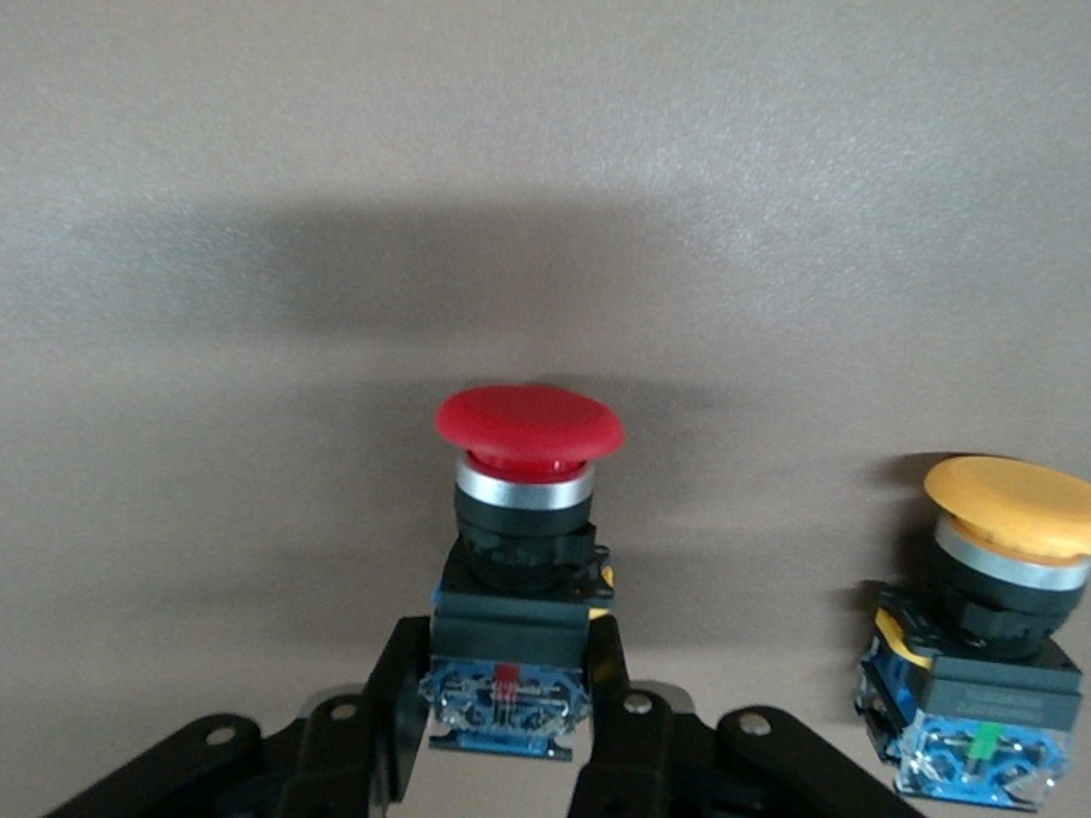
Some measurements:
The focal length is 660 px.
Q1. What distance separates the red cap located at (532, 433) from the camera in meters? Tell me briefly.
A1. In camera coordinates, the red cap located at (532, 433) has a depth of 0.134 m.

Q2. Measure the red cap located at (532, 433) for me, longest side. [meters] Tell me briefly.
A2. At its longest, the red cap located at (532, 433) measures roughly 0.038 m.

